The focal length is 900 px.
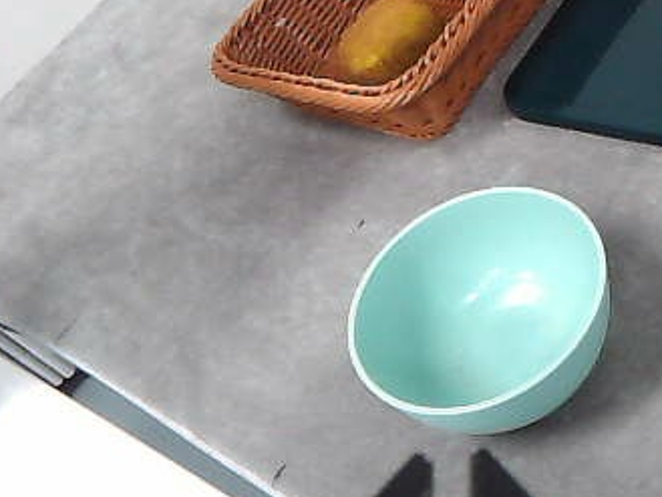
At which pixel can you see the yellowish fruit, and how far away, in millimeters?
(387,35), 548 millimeters

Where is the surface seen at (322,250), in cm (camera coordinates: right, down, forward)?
(-0.5, 0.1, 53.9)

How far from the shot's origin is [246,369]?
0.508 metres

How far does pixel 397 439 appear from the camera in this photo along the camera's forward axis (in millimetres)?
430

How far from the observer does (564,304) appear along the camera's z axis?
1.363 ft

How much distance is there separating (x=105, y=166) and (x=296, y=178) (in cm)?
19.3

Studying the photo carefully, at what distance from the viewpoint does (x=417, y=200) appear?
52.6 centimetres

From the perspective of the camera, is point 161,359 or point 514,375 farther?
point 161,359

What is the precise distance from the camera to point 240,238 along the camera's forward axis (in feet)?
1.914

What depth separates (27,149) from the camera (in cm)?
79.7

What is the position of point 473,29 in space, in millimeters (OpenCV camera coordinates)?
(80, -123, 506)

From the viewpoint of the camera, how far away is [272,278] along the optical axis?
1.789 feet

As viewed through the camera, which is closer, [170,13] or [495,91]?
[495,91]

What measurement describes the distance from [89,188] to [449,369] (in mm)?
384

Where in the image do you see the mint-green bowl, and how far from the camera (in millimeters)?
(481, 308), 437 millimeters

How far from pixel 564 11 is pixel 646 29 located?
0.064m

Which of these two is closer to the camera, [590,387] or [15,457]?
[590,387]

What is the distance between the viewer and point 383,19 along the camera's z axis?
552 mm

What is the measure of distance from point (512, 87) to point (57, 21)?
4.115 feet
